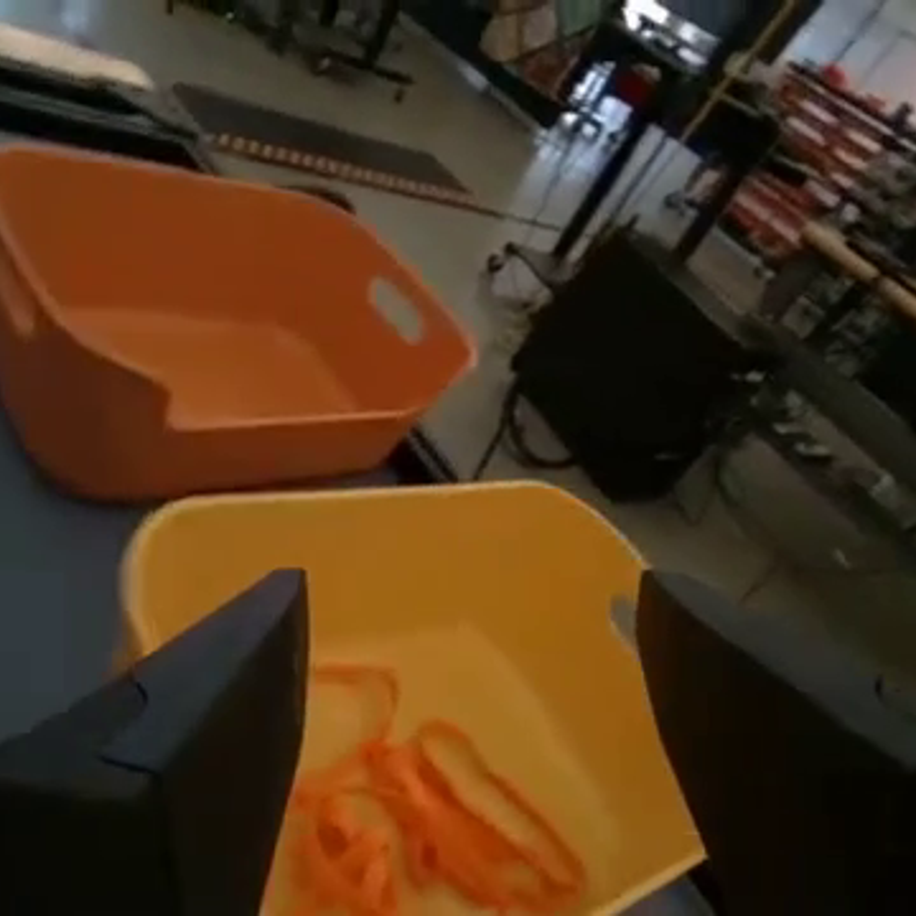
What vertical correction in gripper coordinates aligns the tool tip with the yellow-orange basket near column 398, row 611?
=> down by 0.115 m
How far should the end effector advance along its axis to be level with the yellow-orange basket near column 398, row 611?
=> 0.189 m
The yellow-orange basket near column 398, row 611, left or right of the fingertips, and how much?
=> left by 0.012 m
